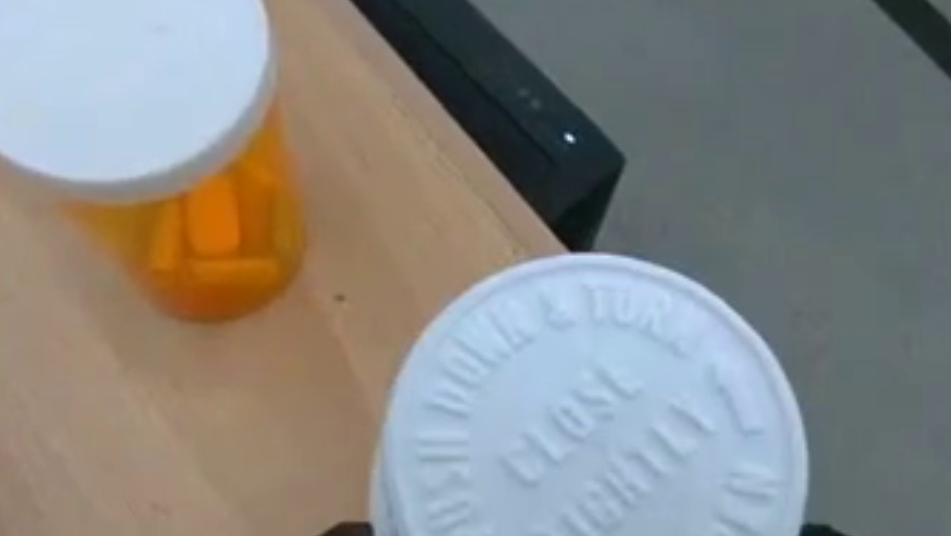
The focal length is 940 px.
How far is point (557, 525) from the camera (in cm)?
9.1
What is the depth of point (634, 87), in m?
1.286
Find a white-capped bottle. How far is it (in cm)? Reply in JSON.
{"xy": [588, 462], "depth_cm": 9.2}
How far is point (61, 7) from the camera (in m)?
0.132
